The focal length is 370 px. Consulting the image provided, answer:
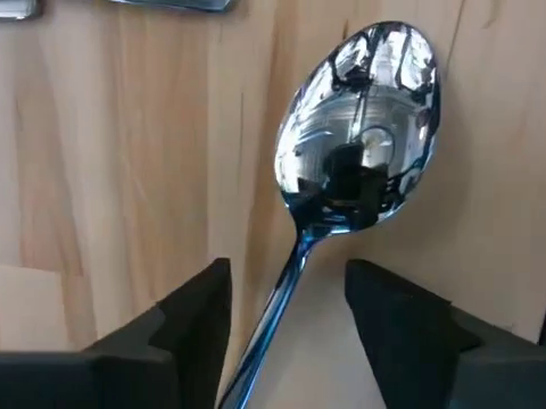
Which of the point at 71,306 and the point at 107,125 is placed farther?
the point at 71,306

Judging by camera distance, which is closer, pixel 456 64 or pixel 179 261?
pixel 456 64

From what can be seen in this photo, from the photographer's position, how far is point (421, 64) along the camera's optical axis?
0.273 feet

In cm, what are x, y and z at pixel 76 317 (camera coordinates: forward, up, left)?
(13.6, -4.3, 7.5)

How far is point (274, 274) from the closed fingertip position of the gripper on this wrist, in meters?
0.01

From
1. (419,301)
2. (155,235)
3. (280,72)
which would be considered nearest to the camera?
(419,301)

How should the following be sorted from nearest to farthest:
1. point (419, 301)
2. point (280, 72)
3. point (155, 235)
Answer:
point (419, 301) → point (280, 72) → point (155, 235)

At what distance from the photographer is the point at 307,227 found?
0.09m

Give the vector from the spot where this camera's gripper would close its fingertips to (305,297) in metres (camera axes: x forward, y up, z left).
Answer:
(0.008, -0.009, -0.004)

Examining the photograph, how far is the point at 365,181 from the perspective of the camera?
87 millimetres

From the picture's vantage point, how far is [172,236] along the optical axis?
12.0cm

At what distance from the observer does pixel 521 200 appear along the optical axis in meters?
0.10

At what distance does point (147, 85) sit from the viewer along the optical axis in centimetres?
10.8

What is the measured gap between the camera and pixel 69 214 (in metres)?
0.12

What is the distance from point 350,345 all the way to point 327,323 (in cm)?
1.1

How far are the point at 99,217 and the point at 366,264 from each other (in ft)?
0.29

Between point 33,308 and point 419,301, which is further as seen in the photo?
point 33,308

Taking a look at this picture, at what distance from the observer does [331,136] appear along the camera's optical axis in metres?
0.09

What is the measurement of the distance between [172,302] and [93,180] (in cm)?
6.7

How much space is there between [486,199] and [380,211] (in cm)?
3.4

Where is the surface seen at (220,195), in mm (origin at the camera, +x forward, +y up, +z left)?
(113, 3, 16)

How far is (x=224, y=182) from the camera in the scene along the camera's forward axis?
0.11 meters

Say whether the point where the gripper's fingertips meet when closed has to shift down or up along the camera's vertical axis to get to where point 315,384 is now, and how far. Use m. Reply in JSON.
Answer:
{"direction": "down", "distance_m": 0.042}

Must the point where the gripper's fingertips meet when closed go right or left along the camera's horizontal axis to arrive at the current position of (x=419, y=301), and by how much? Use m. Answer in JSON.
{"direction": "right", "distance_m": 0.024}

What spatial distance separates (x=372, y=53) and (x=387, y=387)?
0.07 m

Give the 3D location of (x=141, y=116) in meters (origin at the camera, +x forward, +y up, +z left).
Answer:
(0.111, 0.027, 0.040)

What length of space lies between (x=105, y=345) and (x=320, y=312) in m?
0.07
